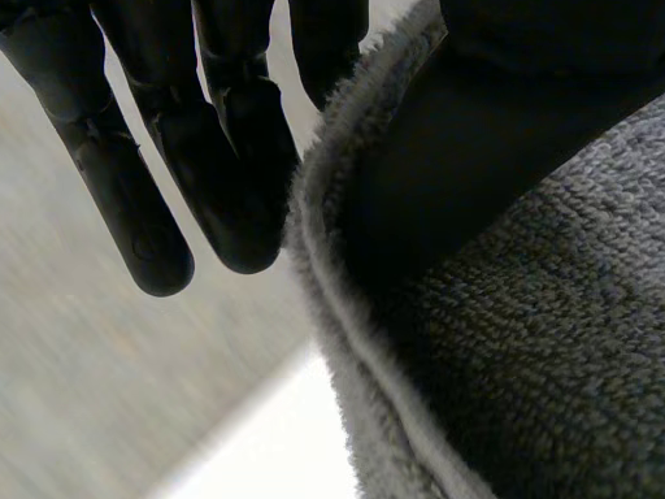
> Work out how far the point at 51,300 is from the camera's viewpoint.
Approximately 501 millimeters
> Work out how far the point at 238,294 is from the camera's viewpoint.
Approximately 564 millimeters
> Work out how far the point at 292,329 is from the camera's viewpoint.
Approximately 585 millimeters
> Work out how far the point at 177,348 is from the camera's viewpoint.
Approximately 542 millimeters
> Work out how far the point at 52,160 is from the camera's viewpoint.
Approximately 501 millimeters
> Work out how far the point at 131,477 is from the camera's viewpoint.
Approximately 526 millimeters
